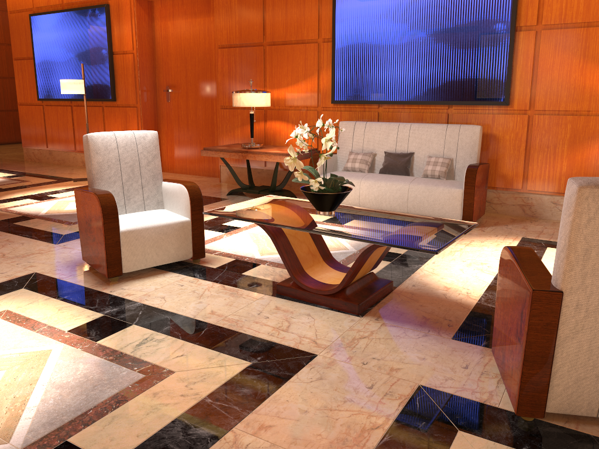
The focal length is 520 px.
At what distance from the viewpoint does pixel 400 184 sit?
5.20m

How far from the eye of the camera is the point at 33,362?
2.43 metres

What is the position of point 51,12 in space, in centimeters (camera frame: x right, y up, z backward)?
(-410, 316, -855)

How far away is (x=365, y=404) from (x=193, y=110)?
6476 millimetres

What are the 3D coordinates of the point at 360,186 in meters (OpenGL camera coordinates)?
(0.63, 0.18, -5.42)

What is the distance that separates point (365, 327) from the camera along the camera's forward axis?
280 centimetres

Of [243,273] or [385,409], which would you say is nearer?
[385,409]

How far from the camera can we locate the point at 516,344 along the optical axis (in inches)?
78.4

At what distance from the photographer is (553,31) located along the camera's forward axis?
490 centimetres

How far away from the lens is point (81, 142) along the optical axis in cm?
883

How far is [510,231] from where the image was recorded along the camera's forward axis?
4.79 m

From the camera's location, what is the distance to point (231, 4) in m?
6.74

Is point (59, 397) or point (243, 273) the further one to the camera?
point (243, 273)

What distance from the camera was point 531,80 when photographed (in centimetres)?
508

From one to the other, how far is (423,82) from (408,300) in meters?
3.14

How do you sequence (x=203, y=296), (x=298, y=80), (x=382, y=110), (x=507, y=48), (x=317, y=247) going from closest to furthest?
(x=203, y=296)
(x=317, y=247)
(x=507, y=48)
(x=382, y=110)
(x=298, y=80)

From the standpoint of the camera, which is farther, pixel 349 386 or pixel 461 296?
pixel 461 296

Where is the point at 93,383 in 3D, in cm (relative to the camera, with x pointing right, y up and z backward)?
(-90, -78, -226)

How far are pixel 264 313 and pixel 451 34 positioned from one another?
3.79 metres

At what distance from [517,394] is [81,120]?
8.40 meters

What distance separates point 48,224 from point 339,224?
10.9 ft

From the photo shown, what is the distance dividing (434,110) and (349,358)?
3820 mm

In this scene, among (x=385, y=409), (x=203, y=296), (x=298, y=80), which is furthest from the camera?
(x=298, y=80)
